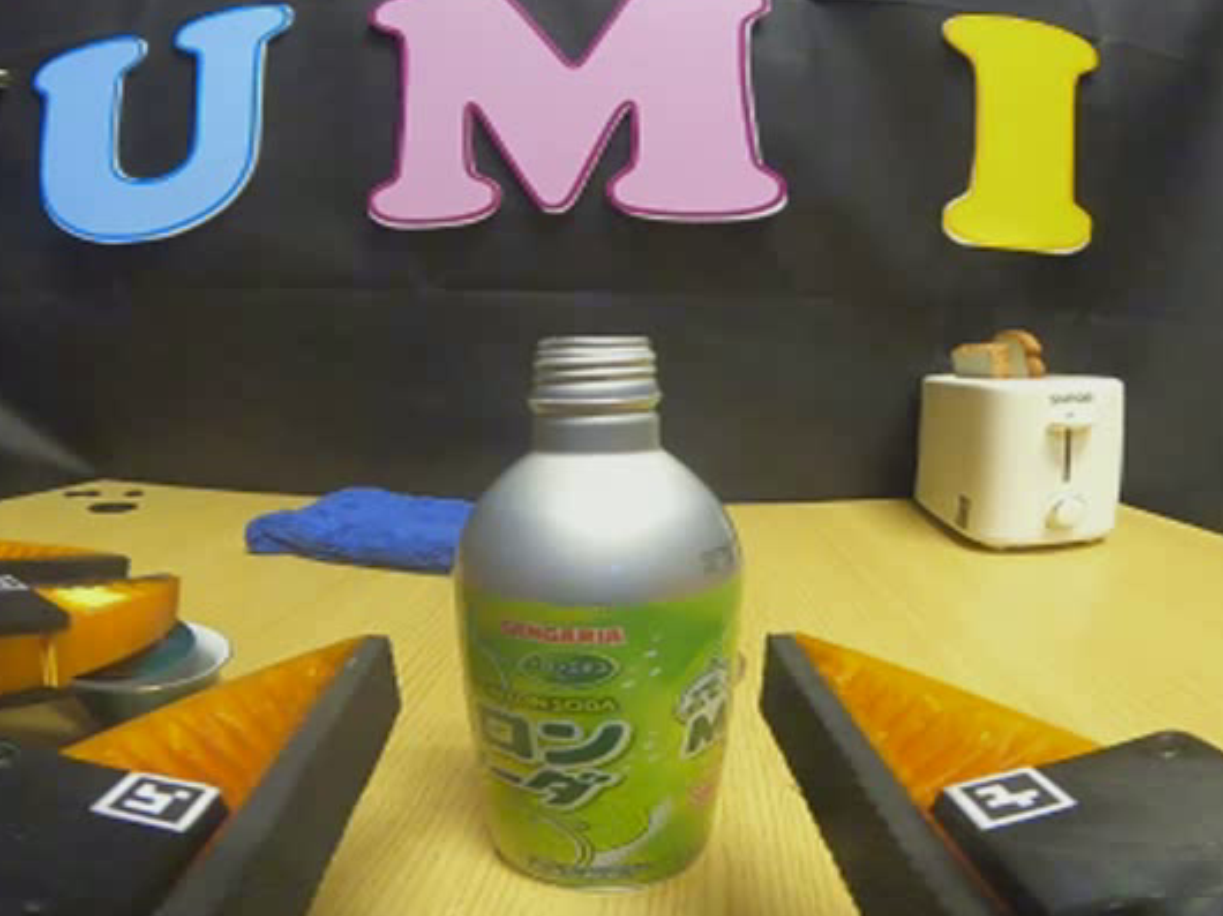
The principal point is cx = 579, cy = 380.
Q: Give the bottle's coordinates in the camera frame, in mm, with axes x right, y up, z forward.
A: 4, -36, 146
